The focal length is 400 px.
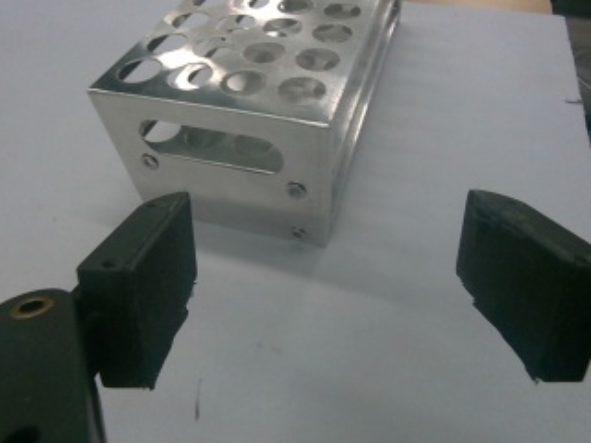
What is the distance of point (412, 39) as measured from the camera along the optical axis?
1.061 ft

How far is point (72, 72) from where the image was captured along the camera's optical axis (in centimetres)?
31.2

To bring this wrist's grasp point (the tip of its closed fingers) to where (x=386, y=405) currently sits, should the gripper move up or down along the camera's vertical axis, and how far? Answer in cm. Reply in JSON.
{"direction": "down", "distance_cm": 6.2}

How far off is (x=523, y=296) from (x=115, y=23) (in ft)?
1.33

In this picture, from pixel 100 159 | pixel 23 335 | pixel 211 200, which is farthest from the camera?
pixel 100 159

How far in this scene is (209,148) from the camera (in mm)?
175

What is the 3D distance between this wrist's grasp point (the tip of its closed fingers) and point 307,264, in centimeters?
7.9

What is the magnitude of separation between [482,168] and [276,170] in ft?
0.43

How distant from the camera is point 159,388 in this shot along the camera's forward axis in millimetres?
157

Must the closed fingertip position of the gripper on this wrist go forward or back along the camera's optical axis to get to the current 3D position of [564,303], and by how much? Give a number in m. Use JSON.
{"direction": "back", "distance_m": 0.044}

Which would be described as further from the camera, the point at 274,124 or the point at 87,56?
the point at 87,56

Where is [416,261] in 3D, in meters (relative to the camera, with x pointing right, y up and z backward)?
(0.057, -0.019, -0.189)

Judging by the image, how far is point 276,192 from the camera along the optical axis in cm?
17.5

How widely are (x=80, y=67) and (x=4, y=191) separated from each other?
0.14 m

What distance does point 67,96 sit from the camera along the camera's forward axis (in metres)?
0.29

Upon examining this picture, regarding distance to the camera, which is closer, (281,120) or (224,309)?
(281,120)

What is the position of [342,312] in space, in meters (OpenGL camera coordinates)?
(0.020, -0.039, -0.173)

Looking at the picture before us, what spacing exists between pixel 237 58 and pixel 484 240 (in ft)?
0.43

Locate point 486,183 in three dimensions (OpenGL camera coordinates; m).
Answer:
(0.106, 0.021, -0.220)

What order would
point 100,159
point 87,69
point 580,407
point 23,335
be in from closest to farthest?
point 23,335 → point 580,407 → point 100,159 → point 87,69

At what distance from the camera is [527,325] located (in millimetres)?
76

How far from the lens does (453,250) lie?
19.3cm

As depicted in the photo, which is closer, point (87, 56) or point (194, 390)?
point (194, 390)

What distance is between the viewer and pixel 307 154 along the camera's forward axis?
0.506 feet

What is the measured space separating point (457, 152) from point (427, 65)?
0.10 m

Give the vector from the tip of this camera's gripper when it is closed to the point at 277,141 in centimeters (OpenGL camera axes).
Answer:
(-1.6, 3.7, -4.1)

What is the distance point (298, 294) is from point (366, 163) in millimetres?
95
